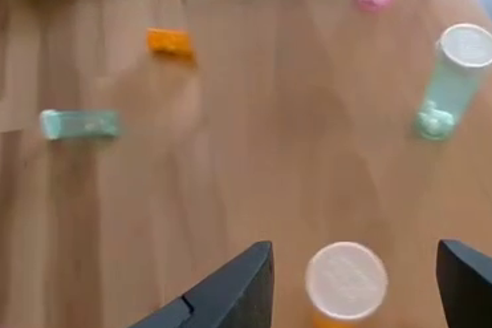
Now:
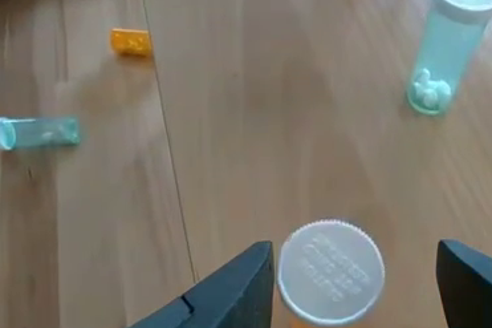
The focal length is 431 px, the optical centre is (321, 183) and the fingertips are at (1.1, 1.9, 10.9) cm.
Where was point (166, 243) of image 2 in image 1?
[196, 232]
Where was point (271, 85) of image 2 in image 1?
[298, 106]
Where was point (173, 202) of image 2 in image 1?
[202, 194]
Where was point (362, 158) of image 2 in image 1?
[374, 177]
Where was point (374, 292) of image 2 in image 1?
[379, 299]
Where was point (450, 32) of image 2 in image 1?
[452, 81]
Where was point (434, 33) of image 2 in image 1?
[439, 80]
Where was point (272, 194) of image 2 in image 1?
[295, 202]
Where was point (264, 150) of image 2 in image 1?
[291, 164]
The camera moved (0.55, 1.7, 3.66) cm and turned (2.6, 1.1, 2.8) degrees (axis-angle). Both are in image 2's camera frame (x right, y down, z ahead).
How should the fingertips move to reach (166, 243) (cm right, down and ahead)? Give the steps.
Same point in image 1: (196, 232)
Lens distortion: small
Without the rotation = (196, 232) rotated by (-2.6, -1.1, -2.8) degrees = (189, 259)
Shift in x = 189 - 166 = 23 px
Pixels from centre = 189 - 321 = -132 px
Depth = (focal length * move right - pixels from centre * move ahead) / shift = (431 * 0.55 - (-132) * 3.66) / 23 = (237.05 - (-483.12)) / 23 = 720.17 / 23 = 31.3 cm
Right of the camera = (x - centre x) * depth / focal length = (166 - 321) * 31.3 / 431 = -11.3 cm
Down from the camera = (y - centre y) * depth / focal length = (243 - 183) * 31.3 / 431 = 4.4 cm
Offset = (right, down, depth) - fingertips = (-11.3, 4.4, 31.3) - (1.1, 1.9, 10.9) = (-12.4, 2.5, 20.4) cm
Between the fingers? no
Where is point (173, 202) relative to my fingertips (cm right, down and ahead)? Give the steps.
Same point in image 1: (202, 194)
Lens distortion: small
Without the rotation = (202, 194) rotated by (-2.6, -1.1, -2.8) degrees = (194, 220)
Shift in x = 194 - 173 = 21 px
Pixels from centre = 194 - 321 = -127 px
Depth = (focal length * move right - pixels from centre * move ahead) / shift = (431 * 0.55 - (-127) * 3.66) / 21 = (237.05 - (-464.82)) / 21 = 701.87 / 21 = 33.4 cm
Right of the camera = (x - centre x) * depth / focal length = (173 - 321) * 33.4 / 431 = -11.5 cm
Down from the camera = (y - centre y) * depth / focal length = (202 - 183) * 33.4 / 431 = 1.5 cm
Offset = (right, down, depth) - fingertips = (-11.5, 1.5, 33.4) - (1.1, 1.9, 10.9) = (-12.6, -0.4, 22.5) cm
Between the fingers? no
